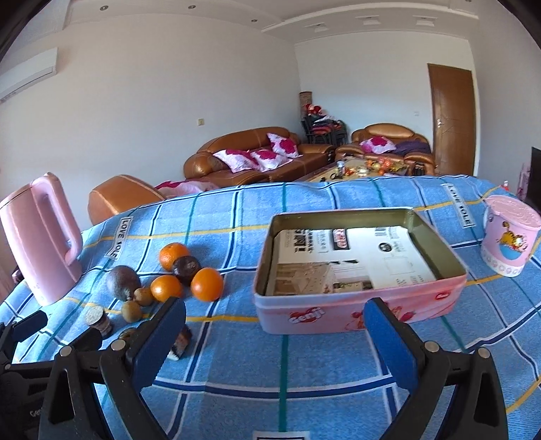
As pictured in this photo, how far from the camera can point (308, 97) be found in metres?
4.00

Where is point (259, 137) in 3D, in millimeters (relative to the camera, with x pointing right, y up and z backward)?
(-164, 1188, -2967)

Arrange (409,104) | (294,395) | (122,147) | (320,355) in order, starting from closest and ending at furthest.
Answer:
1. (294,395)
2. (320,355)
3. (122,147)
4. (409,104)

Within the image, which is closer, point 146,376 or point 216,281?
point 146,376

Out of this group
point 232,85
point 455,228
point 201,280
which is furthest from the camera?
point 232,85

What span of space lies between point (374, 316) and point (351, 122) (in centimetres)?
441.7

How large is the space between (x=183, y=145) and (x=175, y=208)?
238.4cm

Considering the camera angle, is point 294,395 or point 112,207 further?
point 112,207

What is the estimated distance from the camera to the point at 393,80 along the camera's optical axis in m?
2.92

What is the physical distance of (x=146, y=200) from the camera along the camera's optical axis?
993 millimetres

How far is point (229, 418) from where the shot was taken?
0.10 metres

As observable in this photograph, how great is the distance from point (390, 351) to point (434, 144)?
4.40 metres

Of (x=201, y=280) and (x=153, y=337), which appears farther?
(x=201, y=280)

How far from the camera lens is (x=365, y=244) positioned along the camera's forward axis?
274mm

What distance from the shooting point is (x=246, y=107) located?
3.03 meters

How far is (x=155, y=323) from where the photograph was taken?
0.239 feet

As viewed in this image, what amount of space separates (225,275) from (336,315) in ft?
0.49

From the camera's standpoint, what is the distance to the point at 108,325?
7.08 inches

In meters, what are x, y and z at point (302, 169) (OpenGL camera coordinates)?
(0.391, 0.621, -2.625)

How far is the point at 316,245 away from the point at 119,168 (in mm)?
2322

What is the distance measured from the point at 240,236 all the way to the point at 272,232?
6.2cm

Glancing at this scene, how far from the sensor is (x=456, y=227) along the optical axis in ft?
0.84

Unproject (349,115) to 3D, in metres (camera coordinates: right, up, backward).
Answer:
(1.518, 2.057, -3.703)
